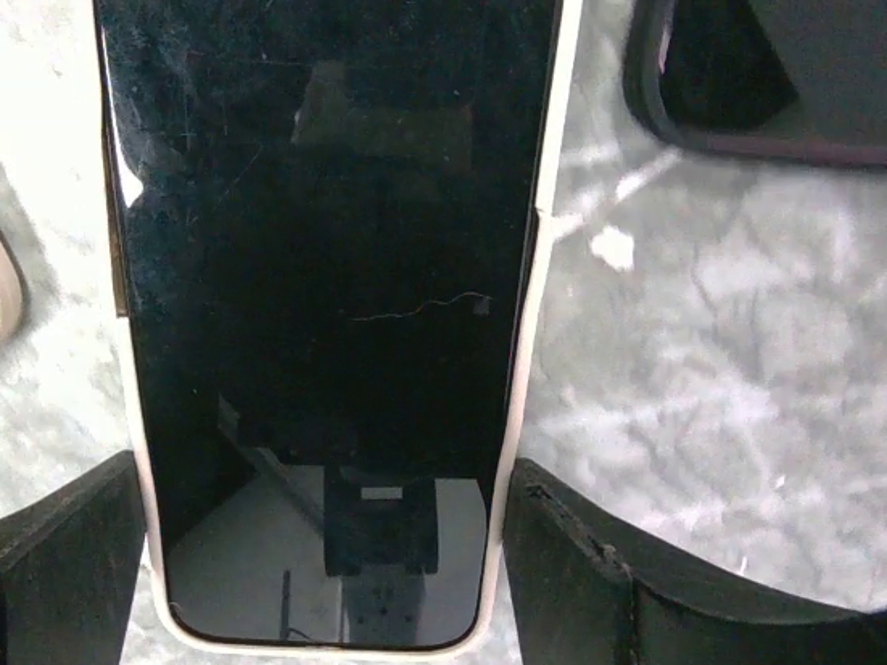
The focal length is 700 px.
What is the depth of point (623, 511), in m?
0.155
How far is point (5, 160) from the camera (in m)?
0.126
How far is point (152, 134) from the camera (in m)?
0.109
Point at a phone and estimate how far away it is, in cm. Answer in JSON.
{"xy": [332, 132], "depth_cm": 10.8}
